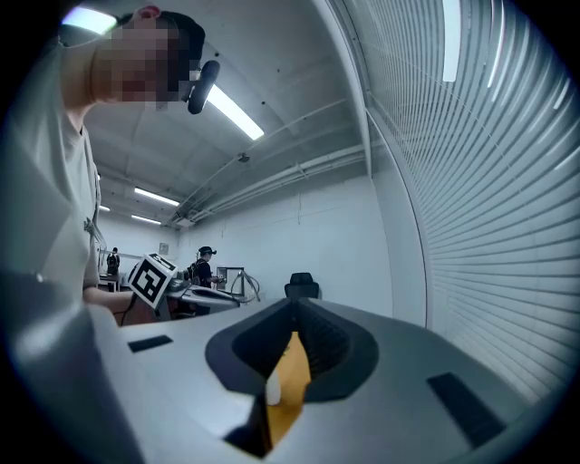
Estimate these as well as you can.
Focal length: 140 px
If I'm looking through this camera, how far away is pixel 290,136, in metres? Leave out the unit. 2.398
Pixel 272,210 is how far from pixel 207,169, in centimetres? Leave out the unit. 226.6
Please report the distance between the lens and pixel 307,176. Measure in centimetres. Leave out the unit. 225.6
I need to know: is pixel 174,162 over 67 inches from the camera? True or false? True.
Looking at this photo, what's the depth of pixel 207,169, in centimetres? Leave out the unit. 318.8
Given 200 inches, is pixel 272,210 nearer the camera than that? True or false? True.
